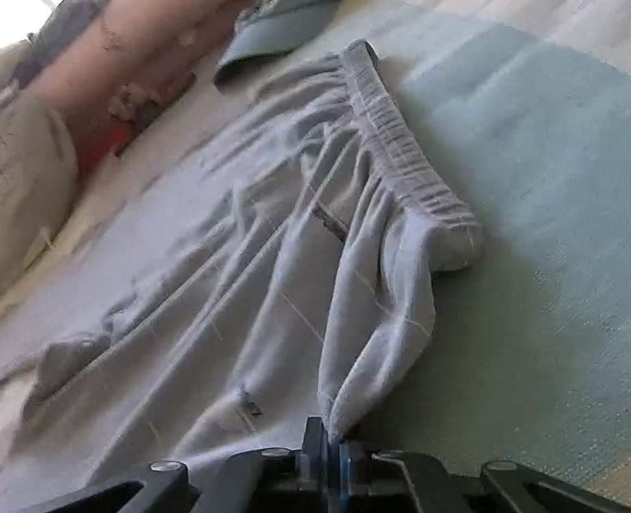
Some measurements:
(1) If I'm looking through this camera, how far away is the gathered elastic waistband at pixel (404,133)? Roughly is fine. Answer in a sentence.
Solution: Looking through the camera, the gathered elastic waistband at pixel (404,133) is about 218 mm away.
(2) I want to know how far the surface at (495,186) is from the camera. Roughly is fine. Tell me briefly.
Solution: The depth at the surface at (495,186) is 183 mm.
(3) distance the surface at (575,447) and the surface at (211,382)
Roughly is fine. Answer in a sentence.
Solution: The surface at (575,447) and the surface at (211,382) sit about 146 mm from each other.
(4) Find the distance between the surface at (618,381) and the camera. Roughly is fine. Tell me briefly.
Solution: The depth of the surface at (618,381) is 109 mm.
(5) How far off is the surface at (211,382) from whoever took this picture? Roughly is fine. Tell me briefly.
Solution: The surface at (211,382) sits 204 mm from the camera.
